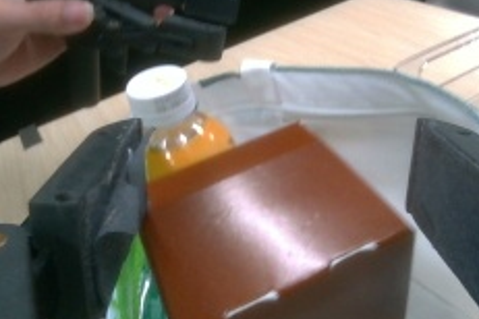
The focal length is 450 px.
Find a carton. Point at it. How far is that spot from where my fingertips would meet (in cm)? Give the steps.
Where the fingertips would meet: at (274, 145), depth ≈ 11.2 cm
Carton: at (270, 247), depth ≈ 11.1 cm
Forward = object depth - fingertip depth = 11.1 - 11.2 = -0.1 cm
Right of the fingertips ≈ -0.1 cm
Down from the fingertips ≈ 2.5 cm
Straight-line distance = √(forward² + right² + down²) = √((-0.1)² + (-0.1)² + 2.5²) = 2.5 cm
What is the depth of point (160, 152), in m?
0.21
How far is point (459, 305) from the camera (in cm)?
25.1
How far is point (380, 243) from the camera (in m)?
0.11
